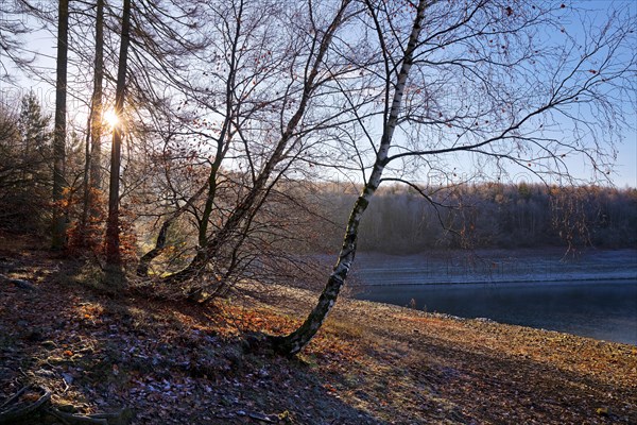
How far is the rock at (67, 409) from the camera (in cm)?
394.7
